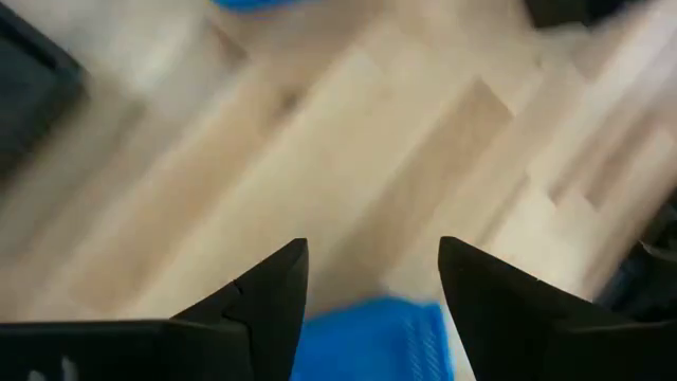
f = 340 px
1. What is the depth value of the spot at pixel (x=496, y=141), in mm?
281mm.
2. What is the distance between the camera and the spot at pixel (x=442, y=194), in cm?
27.3cm.
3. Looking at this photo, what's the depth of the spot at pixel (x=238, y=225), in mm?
236mm.
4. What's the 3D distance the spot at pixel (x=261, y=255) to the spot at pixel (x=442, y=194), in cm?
14.7cm.
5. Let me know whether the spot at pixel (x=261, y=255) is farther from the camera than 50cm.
No.
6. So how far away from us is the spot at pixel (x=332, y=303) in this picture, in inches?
10.2in.
